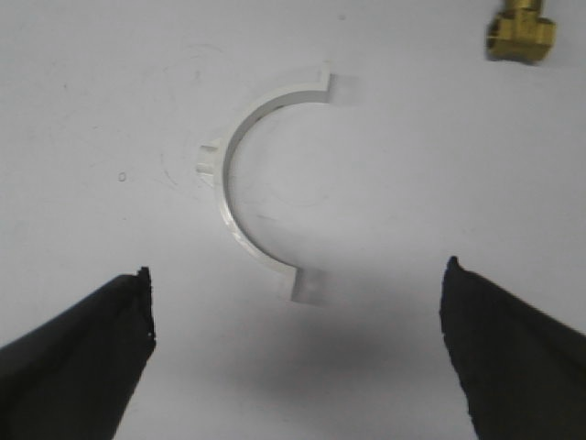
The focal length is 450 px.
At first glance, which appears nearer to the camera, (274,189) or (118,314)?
(118,314)

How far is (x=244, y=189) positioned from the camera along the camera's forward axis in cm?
29.4

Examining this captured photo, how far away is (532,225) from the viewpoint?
0.942ft

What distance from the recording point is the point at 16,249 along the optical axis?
289mm

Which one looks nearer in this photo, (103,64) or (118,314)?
(118,314)

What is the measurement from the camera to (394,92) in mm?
303

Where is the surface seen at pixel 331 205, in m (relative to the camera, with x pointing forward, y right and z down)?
(0.291, 0.025, 0.004)

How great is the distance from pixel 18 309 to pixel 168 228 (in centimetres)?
10.4

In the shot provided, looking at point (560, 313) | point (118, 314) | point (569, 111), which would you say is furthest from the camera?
point (569, 111)

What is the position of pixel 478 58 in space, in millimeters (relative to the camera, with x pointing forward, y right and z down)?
(307, 125, -96)

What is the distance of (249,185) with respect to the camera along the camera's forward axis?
0.29 m

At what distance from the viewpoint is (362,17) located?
31.3 cm

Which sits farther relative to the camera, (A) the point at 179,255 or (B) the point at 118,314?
(A) the point at 179,255

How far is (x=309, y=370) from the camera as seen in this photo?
276 millimetres

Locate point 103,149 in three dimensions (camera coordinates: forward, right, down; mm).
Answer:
(300, -127, -33)

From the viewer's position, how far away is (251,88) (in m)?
0.30

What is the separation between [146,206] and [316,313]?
12.9 cm

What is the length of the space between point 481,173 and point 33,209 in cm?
29.2

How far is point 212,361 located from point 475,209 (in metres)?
0.19

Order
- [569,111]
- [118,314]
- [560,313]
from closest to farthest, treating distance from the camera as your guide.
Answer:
[118,314] → [560,313] → [569,111]

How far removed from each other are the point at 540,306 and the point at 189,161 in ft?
0.79

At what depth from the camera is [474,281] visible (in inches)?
3.98

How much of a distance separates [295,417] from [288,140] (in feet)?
0.56
